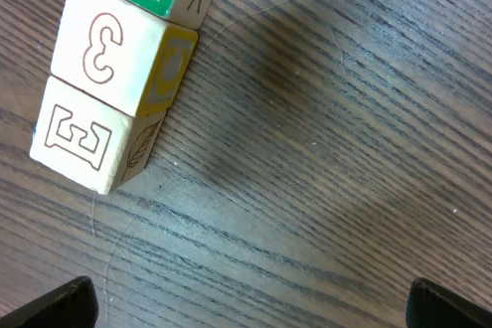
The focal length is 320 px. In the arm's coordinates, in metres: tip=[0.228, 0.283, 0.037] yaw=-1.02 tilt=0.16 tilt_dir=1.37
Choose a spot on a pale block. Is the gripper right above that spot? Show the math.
Pale block: pixel (191, 14)
Where the gripper would land: (262, 226)
Offset right in the image ≈ -0.023 m
Offset up in the image ≈ 0.080 m
Image right, in the arm's axes = (cos(yaw), sin(yaw)) = (cos(-1.02), sin(-1.02)) = (0.523, -0.852)
Image up, in the arm's axes = (-sin(yaw), cos(yaw)) = (0.852, 0.523)
Move = offset right · image right + offset up · image up = -0.023 · (0.523, -0.852) + 0.080 · (0.852, 0.523) = (0.056, 0.061) m
Target = tip + move = (0.228, 0.283) + (0.056, 0.061) = (0.284, 0.344) m
Length of the move = √(0.056² + 0.061²) = 0.083 m
Lined up (within 0.02 m)? 0.083 ≥ 0.02, so no
